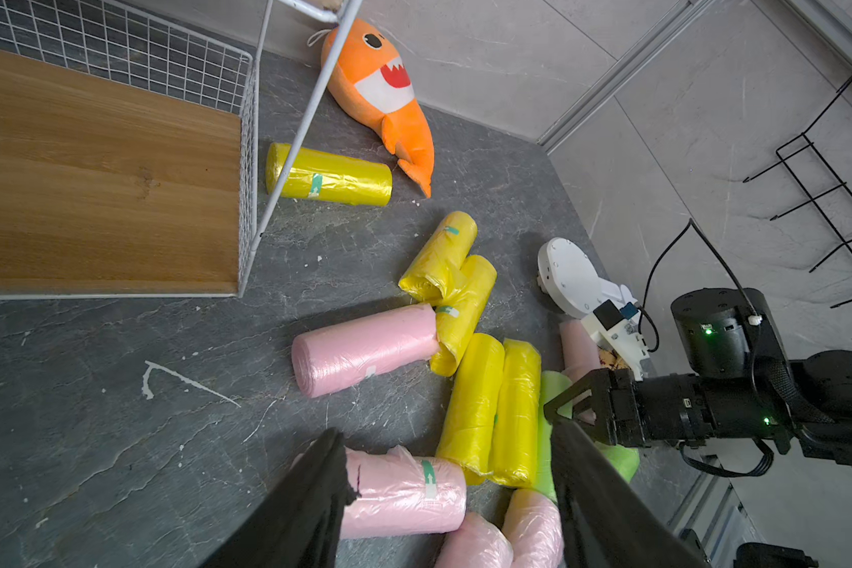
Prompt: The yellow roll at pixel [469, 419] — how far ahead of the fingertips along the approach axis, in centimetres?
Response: 16.1 centimetres

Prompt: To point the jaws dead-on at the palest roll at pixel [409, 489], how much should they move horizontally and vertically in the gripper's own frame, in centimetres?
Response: left by 3.2 centimetres; down by 17.8 centimetres

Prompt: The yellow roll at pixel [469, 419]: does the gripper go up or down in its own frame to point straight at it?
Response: down

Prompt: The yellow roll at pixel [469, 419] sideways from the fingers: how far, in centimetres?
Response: right by 1.9 centimetres

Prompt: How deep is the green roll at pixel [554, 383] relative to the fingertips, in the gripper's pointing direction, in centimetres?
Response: 23.8 centimetres

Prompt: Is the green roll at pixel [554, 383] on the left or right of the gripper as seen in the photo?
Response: right

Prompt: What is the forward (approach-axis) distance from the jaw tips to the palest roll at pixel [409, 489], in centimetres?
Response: 9.4 centimetres

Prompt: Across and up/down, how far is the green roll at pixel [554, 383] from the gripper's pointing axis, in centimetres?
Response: right by 12.5 centimetres; down by 22.6 centimetres

